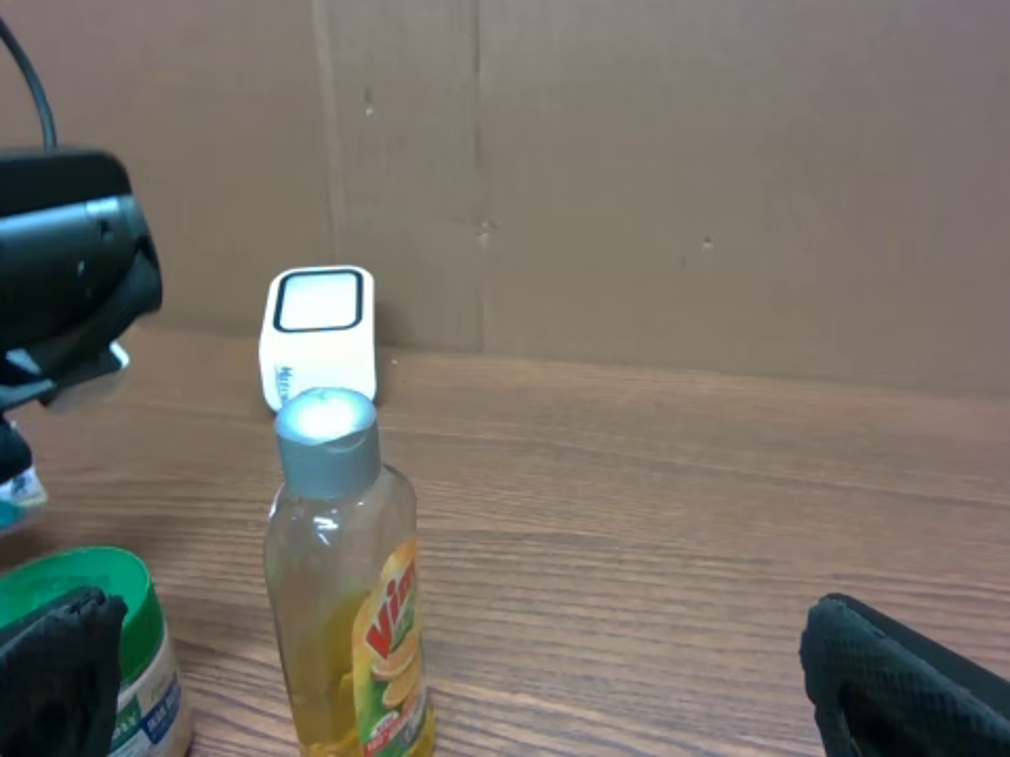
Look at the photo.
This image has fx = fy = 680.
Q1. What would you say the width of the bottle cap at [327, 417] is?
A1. 3 cm

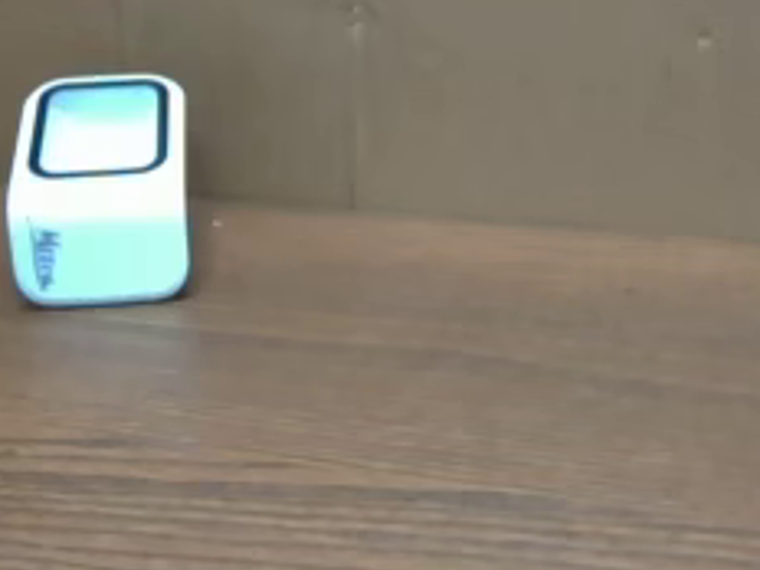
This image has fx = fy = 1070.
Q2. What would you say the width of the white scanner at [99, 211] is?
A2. 9 cm

